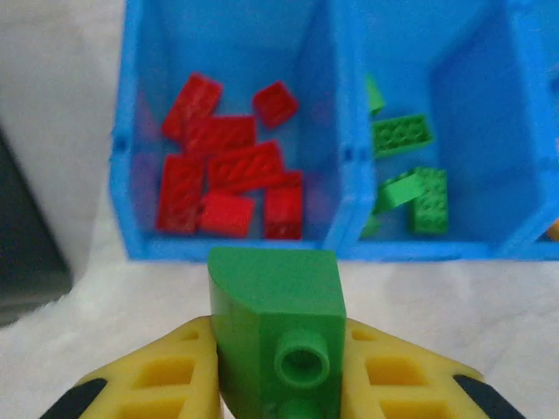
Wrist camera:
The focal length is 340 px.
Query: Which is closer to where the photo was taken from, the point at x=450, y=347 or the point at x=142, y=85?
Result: The point at x=142, y=85.
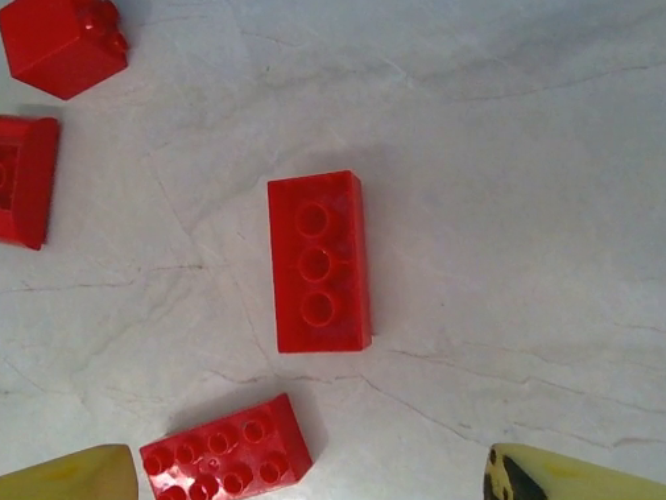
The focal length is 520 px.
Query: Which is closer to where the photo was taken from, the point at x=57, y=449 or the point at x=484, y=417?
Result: The point at x=484, y=417.
